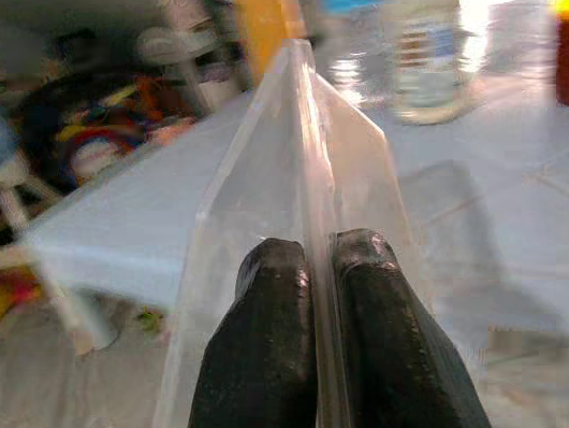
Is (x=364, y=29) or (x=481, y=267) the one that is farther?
(x=364, y=29)

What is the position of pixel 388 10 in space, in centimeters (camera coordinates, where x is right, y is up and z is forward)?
(8.0, 15.6, 33.9)

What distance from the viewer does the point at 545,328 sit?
0.597ft

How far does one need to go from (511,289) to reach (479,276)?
1.5 centimetres

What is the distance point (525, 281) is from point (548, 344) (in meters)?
0.03

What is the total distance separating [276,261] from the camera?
3.00 inches

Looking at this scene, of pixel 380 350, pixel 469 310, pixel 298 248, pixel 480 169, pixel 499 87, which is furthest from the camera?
pixel 499 87

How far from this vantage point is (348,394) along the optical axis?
6.7 cm

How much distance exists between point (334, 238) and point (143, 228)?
0.29 m

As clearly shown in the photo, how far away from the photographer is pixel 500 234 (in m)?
0.23

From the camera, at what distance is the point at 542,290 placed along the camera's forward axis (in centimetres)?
19.4

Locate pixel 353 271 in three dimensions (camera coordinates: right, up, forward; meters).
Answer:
(0.012, -0.010, 0.075)

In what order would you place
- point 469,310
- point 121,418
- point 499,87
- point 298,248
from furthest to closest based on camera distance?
point 121,418 → point 499,87 → point 469,310 → point 298,248

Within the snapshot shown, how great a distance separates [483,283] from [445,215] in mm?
61

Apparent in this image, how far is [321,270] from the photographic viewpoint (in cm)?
8.5

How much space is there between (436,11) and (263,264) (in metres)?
0.31

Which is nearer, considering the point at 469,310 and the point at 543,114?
the point at 469,310

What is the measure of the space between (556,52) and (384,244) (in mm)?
324

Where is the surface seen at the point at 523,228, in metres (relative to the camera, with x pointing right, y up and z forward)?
(0.127, -0.008, 0.232)

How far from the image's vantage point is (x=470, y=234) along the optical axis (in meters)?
0.24

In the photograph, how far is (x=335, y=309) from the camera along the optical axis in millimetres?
77

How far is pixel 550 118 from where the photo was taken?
0.33 metres

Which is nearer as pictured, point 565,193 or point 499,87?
point 565,193
